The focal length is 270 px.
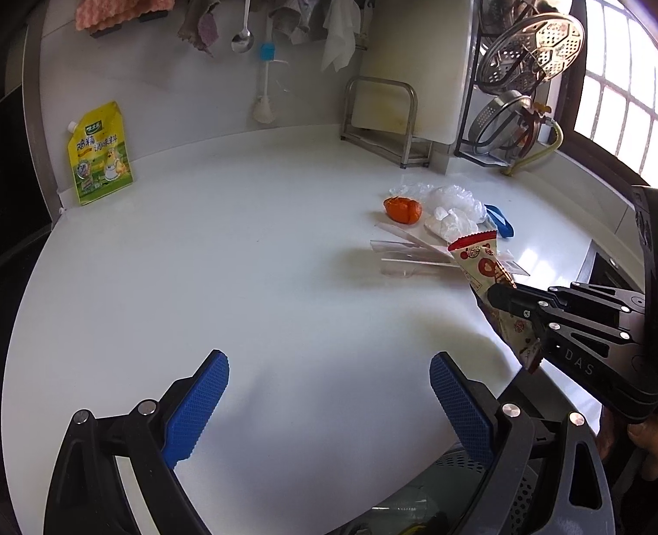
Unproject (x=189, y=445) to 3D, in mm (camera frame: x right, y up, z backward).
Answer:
(-47, -59, -65)

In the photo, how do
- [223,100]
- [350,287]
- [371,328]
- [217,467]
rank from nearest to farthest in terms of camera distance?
[217,467] < [371,328] < [350,287] < [223,100]

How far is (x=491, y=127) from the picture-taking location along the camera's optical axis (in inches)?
14.81

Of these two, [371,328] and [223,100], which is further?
[223,100]

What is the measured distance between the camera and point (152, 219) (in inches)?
11.48

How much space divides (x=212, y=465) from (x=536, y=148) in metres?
0.85

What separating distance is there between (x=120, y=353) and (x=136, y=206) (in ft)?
0.88

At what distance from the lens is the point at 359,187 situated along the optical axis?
38.1 centimetres

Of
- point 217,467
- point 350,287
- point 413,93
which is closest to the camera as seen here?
point 217,467

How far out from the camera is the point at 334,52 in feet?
1.30

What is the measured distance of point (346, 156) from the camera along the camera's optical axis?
0.50 metres

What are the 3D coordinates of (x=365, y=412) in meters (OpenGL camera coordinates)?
(0.022, -0.087, -0.142)

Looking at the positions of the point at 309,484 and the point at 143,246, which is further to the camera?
the point at 143,246

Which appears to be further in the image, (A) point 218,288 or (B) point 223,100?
(B) point 223,100

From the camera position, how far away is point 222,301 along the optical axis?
0.20 metres

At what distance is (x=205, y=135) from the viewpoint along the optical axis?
44.5 centimetres

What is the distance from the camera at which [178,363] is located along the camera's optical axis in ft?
0.50

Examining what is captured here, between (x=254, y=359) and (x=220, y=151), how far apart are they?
46.3 centimetres

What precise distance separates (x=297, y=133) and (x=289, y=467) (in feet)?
1.96

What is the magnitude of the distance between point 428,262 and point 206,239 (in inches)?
8.88

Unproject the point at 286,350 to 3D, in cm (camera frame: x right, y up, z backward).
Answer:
(-2.9, -5.6, -17.2)

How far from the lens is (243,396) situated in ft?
0.47

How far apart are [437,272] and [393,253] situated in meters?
0.05
